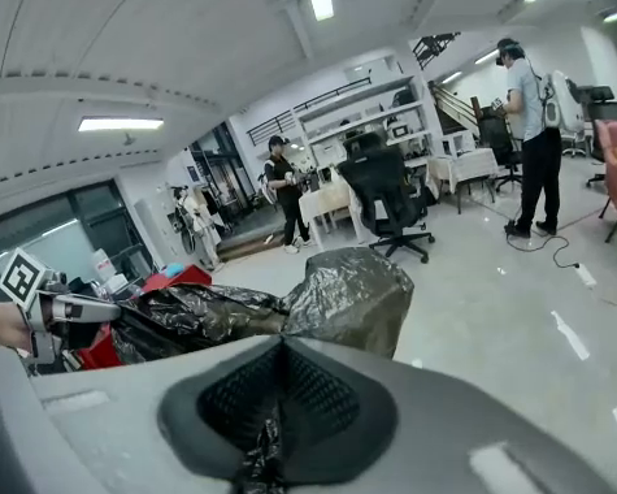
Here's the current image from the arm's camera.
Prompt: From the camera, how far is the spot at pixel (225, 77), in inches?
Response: Measured from the camera, the spot at pixel (225, 77) is 87.6 in away.

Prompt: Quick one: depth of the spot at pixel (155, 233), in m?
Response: The distance from the camera to the spot at pixel (155, 233) is 3.019 m.

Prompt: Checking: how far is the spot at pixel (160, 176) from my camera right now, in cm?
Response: The camera sees the spot at pixel (160, 176) at a depth of 356.0 cm.

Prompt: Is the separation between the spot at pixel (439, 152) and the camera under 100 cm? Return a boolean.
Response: false

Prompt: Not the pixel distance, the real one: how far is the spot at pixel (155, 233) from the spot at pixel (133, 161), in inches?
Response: The distance from the spot at pixel (155, 233) to the spot at pixel (133, 161) is 64.5 in.

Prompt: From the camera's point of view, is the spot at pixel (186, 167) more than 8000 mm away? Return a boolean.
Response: false

